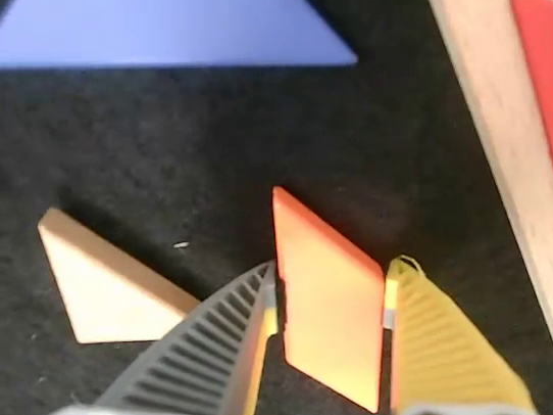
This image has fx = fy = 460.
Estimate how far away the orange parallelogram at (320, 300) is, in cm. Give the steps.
Physical size ≈ 2.4 cm
Edge pixels: (284, 303), (384, 295)
Size in the image = √((384 - 284)² + (303 - 295)²) = 100 px
Depth = focal length · physical size / size in the image = 460 · 2.4 / 100 = 11.0 cm
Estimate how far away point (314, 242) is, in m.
0.105
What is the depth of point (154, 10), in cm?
7.6
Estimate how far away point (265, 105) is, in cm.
9.2
